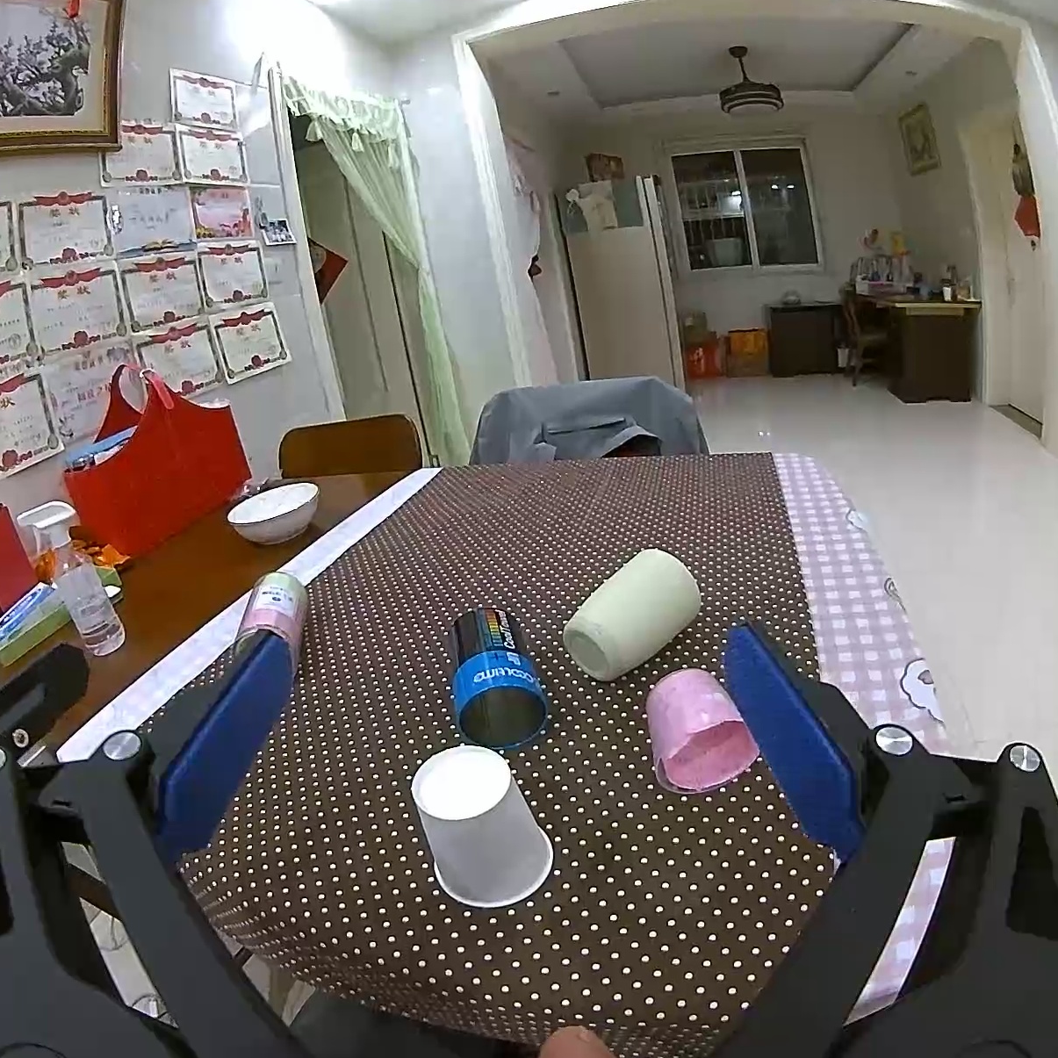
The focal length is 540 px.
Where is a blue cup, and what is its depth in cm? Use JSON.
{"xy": [496, 682], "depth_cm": 35.3}
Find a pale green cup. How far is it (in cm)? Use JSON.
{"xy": [632, 625], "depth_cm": 39.6}
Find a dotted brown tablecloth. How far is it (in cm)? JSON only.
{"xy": [593, 533], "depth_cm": 67.6}
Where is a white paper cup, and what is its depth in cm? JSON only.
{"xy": [483, 831], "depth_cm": 22.7}
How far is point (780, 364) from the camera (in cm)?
422.5
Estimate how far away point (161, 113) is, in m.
1.015
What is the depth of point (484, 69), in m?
2.217
